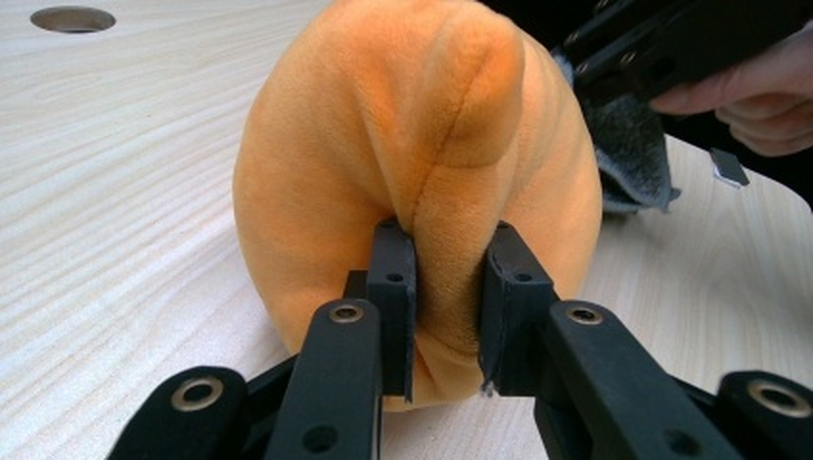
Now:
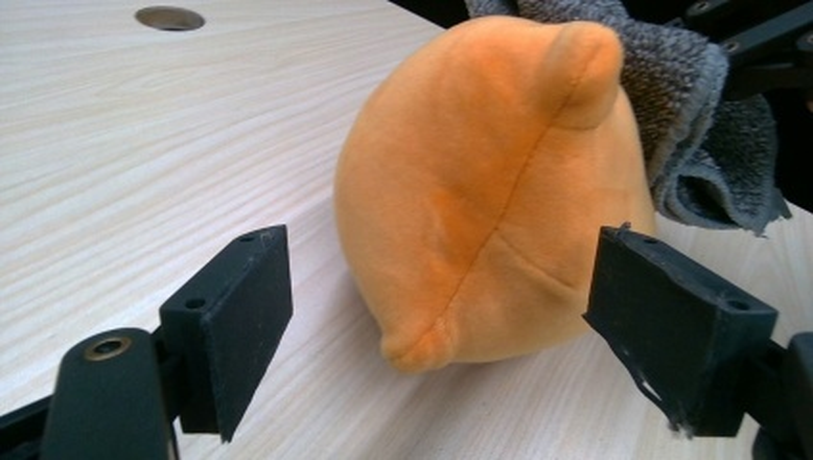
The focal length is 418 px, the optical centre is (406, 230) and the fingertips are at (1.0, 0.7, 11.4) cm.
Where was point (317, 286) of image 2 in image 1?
[228, 317]
